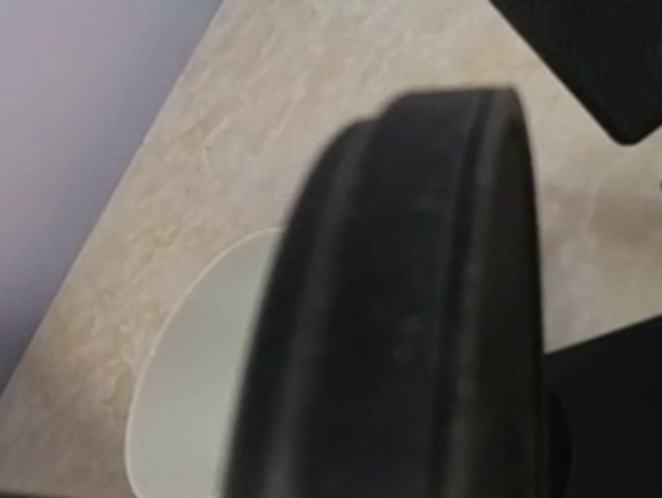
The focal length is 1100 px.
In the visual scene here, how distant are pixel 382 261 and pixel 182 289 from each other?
0.559 m

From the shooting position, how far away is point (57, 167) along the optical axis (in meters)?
0.826

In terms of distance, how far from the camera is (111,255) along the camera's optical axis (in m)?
0.749

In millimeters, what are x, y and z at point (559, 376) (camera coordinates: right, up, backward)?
(77, -43, -367)

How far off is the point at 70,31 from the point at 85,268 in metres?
0.185

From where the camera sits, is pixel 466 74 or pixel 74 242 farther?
pixel 74 242

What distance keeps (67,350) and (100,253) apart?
0.251 feet

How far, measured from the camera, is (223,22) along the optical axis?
0.796m

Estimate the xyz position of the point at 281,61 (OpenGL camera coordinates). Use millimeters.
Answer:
(-31, 117, -682)

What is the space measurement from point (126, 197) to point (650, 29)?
1.767ft

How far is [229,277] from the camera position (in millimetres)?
453

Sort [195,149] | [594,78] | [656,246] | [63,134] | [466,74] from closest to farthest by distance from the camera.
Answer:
1. [594,78]
2. [656,246]
3. [466,74]
4. [195,149]
5. [63,134]

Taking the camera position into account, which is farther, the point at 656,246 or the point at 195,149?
the point at 195,149

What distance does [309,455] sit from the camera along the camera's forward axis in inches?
2.92

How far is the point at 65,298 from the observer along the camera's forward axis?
77.7 centimetres

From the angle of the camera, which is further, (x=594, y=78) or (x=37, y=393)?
(x=37, y=393)

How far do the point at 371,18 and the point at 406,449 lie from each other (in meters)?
0.562

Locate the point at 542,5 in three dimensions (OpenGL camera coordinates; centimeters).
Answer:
(6.0, 6.9, -30.5)

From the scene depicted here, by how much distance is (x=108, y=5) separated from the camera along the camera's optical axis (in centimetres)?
82.5

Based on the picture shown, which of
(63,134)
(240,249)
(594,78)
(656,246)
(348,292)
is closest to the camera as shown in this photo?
(348,292)

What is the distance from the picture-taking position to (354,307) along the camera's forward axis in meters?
0.081

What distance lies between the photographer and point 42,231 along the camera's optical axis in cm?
82.9
